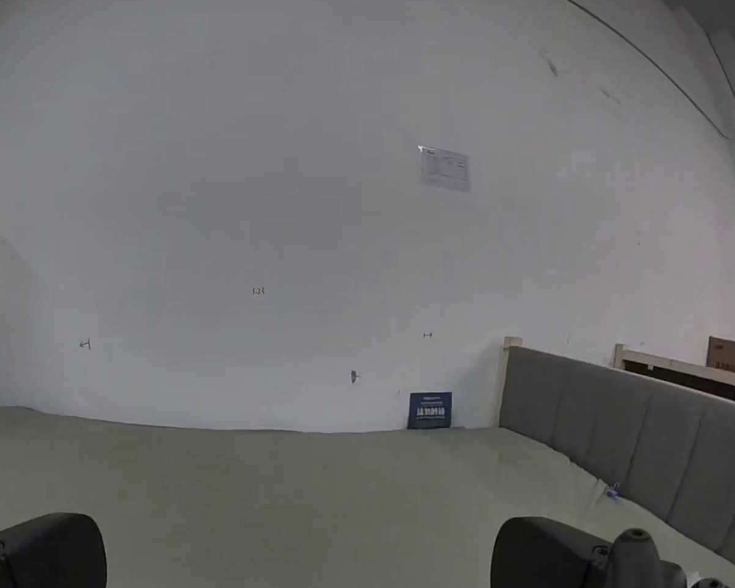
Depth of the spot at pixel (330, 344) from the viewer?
116.3 cm.
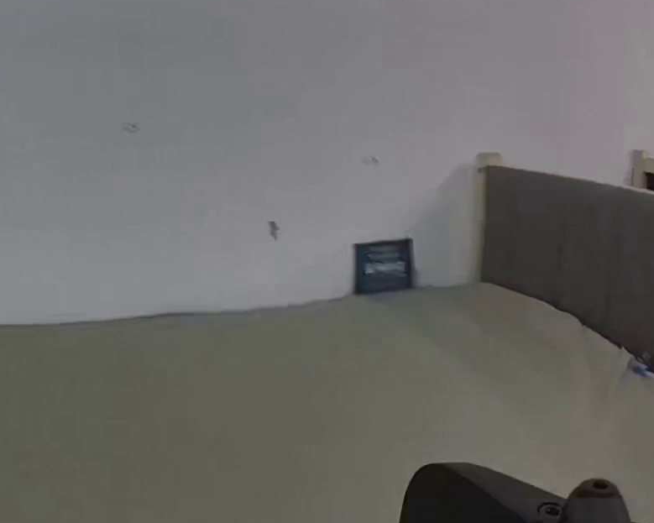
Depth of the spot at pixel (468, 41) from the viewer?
127.6 cm.
